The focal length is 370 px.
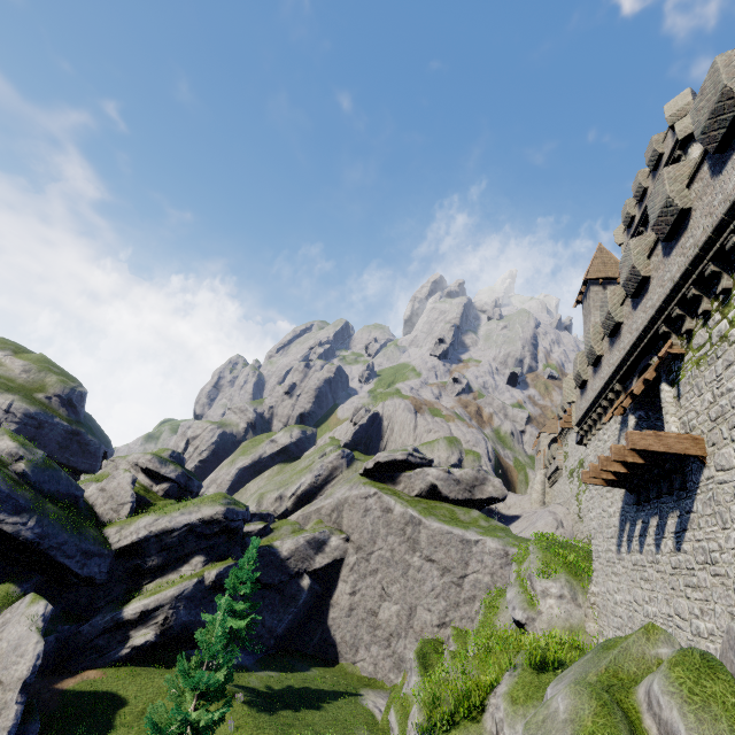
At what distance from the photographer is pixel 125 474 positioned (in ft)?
121

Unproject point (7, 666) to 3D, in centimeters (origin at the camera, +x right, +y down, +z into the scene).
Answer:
(-2053, 1706, 2095)

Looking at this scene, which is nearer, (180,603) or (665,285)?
(665,285)

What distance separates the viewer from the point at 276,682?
31266 mm

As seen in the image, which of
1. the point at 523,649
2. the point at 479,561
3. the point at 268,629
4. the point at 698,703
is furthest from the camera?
the point at 268,629

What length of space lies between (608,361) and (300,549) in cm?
3695

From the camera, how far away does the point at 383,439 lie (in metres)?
74.1

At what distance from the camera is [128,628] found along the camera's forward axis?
29.3 m

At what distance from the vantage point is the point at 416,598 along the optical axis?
36156 mm

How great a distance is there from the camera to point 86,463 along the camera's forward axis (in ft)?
170

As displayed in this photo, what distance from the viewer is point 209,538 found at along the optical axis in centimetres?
3406

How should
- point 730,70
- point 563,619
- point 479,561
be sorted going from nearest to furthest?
point 730,70 < point 563,619 < point 479,561

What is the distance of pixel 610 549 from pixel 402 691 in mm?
22845

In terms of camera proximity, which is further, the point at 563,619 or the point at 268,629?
the point at 268,629

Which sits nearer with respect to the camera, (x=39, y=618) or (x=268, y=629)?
(x=39, y=618)

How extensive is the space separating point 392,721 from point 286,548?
1948 cm

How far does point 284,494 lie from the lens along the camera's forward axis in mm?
53656

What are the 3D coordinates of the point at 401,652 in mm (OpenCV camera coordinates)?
(3247, 27350, 35219)

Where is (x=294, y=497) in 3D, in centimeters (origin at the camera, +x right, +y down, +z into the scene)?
(-1070, 1913, 5394)

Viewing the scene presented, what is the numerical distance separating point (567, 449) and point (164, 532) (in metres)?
44.6

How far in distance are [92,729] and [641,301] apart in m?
38.1

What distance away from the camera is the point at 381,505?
43344 mm

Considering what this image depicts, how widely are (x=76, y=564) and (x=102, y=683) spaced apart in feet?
27.8
